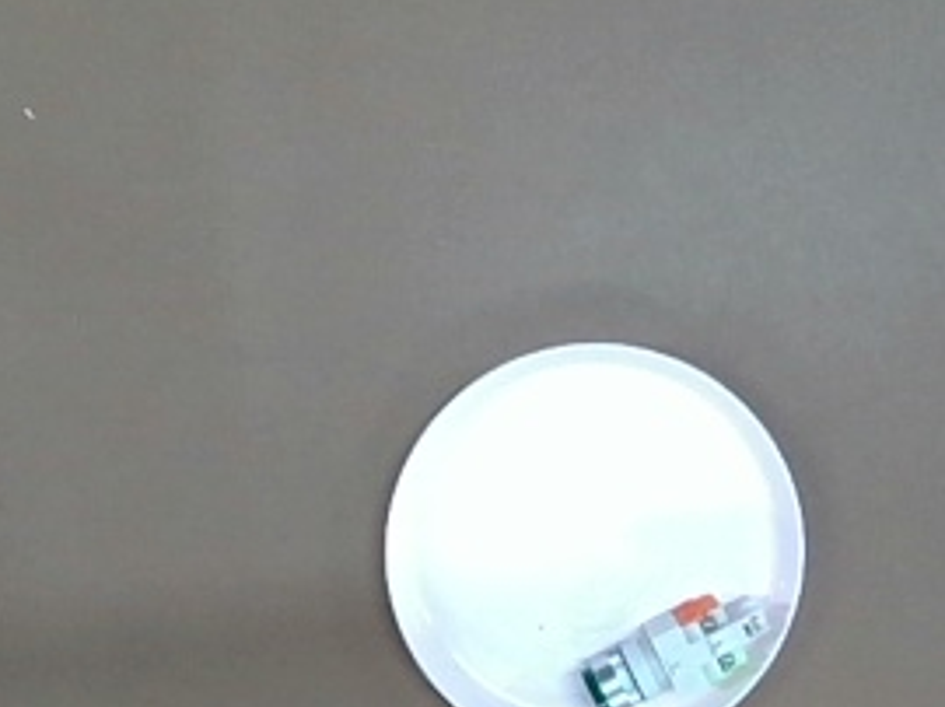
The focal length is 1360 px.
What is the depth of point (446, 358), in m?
0.609
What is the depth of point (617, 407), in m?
0.603
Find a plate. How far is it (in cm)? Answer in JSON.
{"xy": [519, 502], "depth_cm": 61.1}
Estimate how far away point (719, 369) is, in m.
0.607
